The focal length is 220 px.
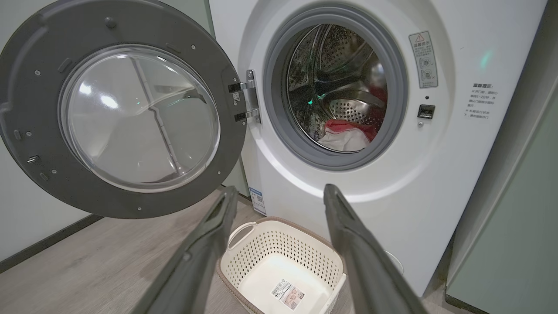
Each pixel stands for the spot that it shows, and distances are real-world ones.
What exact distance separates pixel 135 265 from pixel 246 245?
0.446 meters

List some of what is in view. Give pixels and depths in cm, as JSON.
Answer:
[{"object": "drum", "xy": [344, 65], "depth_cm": 70.4}]

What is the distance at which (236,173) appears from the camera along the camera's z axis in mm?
819

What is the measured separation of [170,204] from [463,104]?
0.617 m

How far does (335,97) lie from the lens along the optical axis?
2.581 feet

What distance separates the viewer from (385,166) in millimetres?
433

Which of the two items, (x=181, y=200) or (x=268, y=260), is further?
(x=268, y=260)

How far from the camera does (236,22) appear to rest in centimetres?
47.9

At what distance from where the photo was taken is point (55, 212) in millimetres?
864

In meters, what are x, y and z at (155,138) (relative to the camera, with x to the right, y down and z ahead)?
(-0.267, -0.042, 0.463)

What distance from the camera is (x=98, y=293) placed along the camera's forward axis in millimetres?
647

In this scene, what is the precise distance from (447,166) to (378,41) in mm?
235

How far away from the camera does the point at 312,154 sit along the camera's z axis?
0.557 m

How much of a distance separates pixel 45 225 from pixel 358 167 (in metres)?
1.236

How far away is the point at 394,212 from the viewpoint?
448mm

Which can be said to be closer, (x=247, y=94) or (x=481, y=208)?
(x=481, y=208)

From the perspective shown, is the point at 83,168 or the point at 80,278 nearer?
the point at 83,168

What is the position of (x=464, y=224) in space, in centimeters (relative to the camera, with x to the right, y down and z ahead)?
(38.4, 13.7, 42.4)
